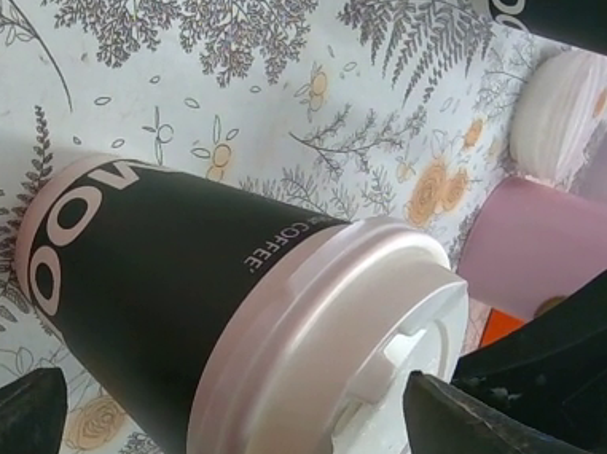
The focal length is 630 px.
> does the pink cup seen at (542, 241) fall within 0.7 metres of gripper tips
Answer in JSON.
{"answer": true}
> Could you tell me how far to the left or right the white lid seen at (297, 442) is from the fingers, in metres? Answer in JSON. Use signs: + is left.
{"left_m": -0.013}
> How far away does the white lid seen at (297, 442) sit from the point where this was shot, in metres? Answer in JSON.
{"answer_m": 0.124}
